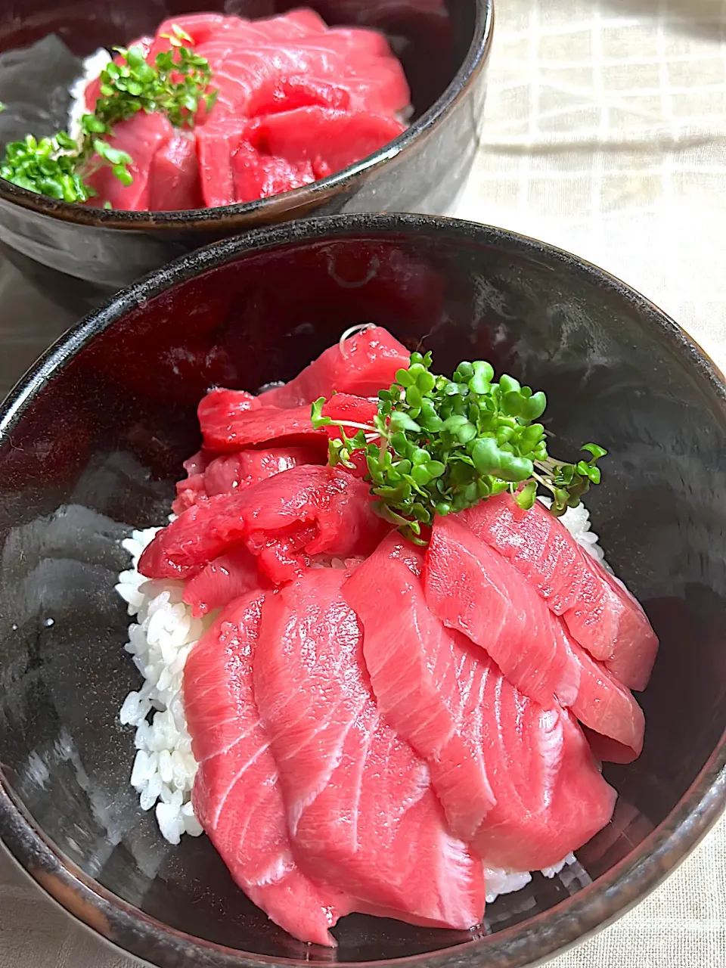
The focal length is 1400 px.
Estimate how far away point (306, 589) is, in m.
0.290
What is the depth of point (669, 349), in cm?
29.0
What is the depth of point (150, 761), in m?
0.304
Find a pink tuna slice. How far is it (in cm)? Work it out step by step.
Location: (353, 767)
Edges: (275, 595), (426, 923)
Size in pixels = √((426 - 275)² + (923 - 595)²) = 361 px
Actual size ≈ 7.0 cm
Depth = focal length · actual size / size in pixels = 1400 · 7.0 / 361 = 27.1 cm
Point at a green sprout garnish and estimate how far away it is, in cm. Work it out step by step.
Location: (457, 445)
Edges: (314, 425), (605, 454)
Size in pixels = √((605 - 314)² + (454 - 425)²) = 292 px
Actual size ≈ 5.9 cm
Depth = focal length · actual size / size in pixels = 1400 · 5.9 / 292 = 28.3 cm
